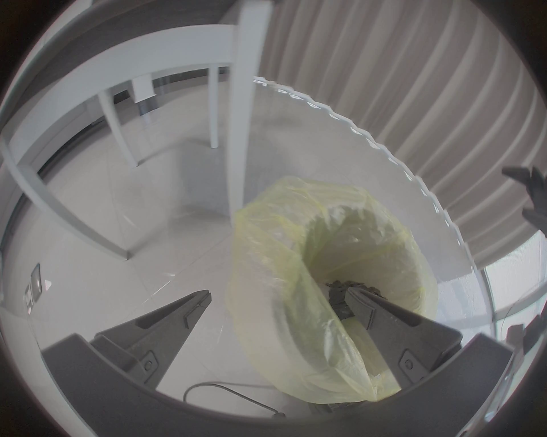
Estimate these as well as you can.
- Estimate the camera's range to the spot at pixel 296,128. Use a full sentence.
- The estimated depth of the spot at pixel 296,128 from the camera is 0.731 m.
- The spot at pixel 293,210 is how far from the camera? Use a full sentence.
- Looking through the camera, the spot at pixel 293,210 is about 0.139 m away.
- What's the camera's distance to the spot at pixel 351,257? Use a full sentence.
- The distance between the lens and the spot at pixel 351,257 is 0.224 m.
